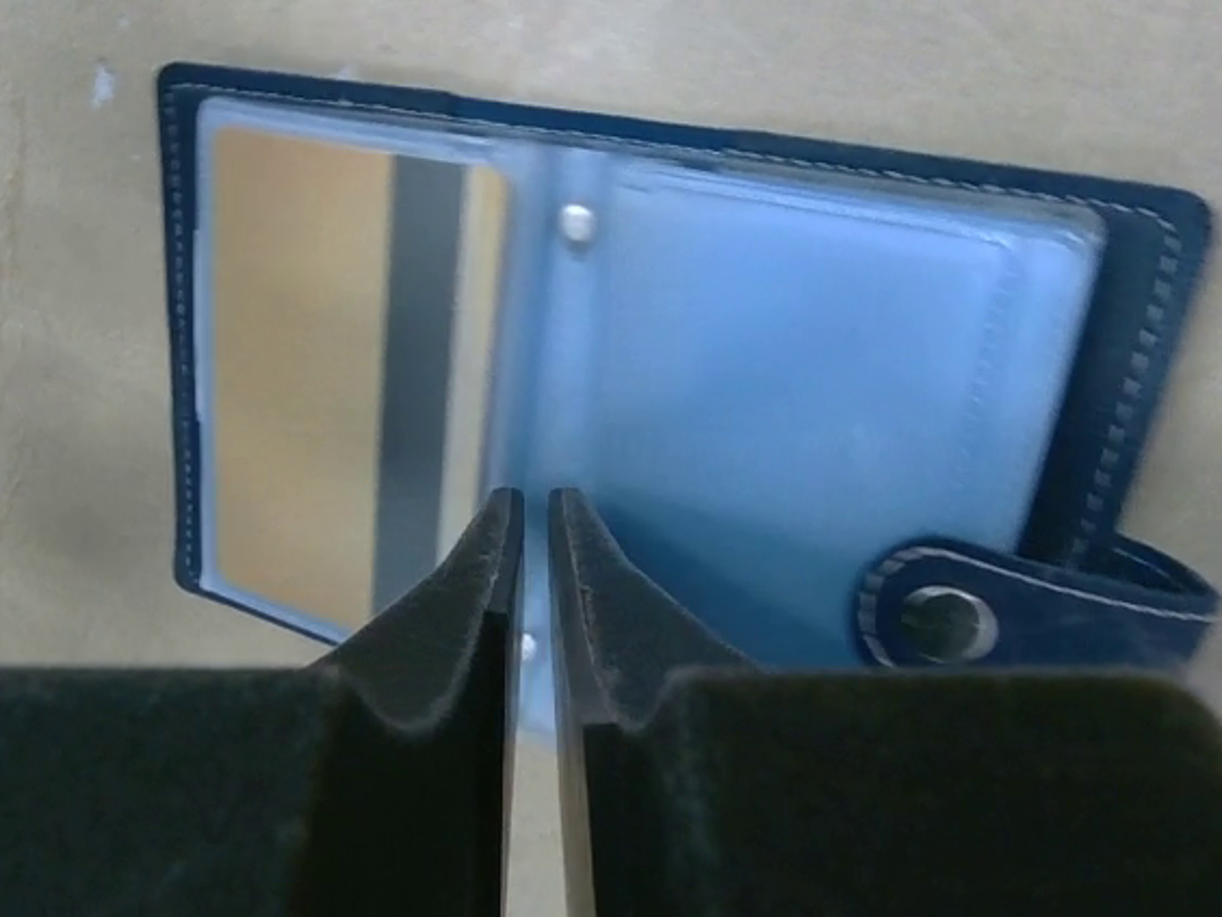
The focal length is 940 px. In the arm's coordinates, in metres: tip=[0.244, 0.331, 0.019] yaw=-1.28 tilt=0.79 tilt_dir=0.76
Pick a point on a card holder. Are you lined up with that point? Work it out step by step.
Card holder: at (807, 341)
Where the gripper would land if lowered straight down: (558, 493)
Offset right in the picture: about 0.040 m
Offset up in the picture: about 0.029 m
Picture right, in the arm's axes = (cos(yaw), sin(yaw)) = (cos(-1.28), sin(-1.28)) = (0.287, -0.958)
Picture up, in the arm's axes = (-sin(yaw), cos(yaw)) = (0.958, 0.287)
Move = offset right * picture right + offset up * picture up = 0.040 * (0.287, -0.958) + 0.029 * (0.958, 0.287) = (0.039, -0.030) m
New position = tip + move = (0.244, 0.331) + (0.039, -0.030) = (0.283, 0.301) m
Length of the move = sqrt(0.039^2 + (-0.030)^2) = 0.049 m
Lined up (within 0.02 m)? 0.049 >= 0.02, so no
